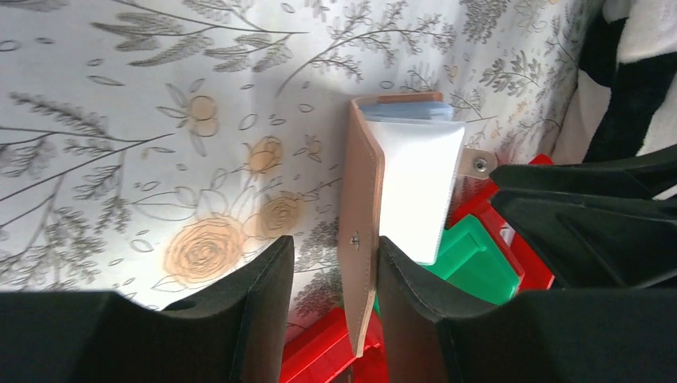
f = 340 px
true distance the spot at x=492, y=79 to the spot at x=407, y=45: 11.1cm.
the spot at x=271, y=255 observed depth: 11.5cm.
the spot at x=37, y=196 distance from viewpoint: 11.6cm.
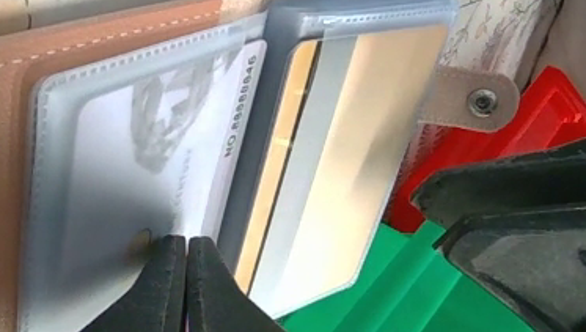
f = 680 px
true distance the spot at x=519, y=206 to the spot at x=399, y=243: 9.2cm.
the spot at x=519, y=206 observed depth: 20.7cm.
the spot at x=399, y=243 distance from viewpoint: 29.4cm.
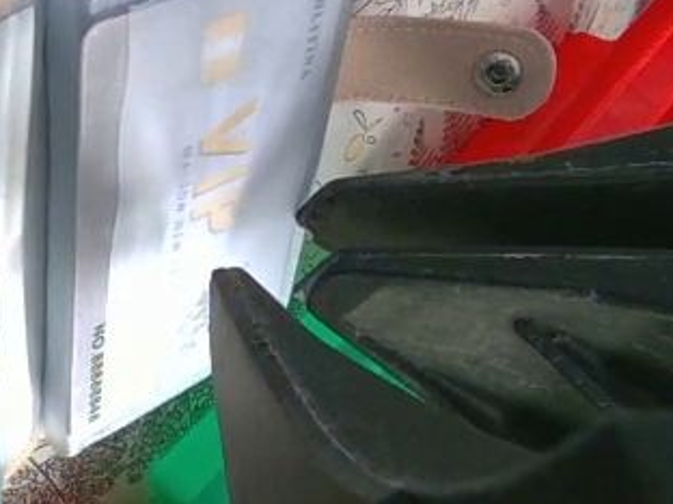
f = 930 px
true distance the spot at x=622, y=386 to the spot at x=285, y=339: 8.3cm.
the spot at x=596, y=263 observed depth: 16.4cm.
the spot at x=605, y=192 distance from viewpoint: 18.3cm.
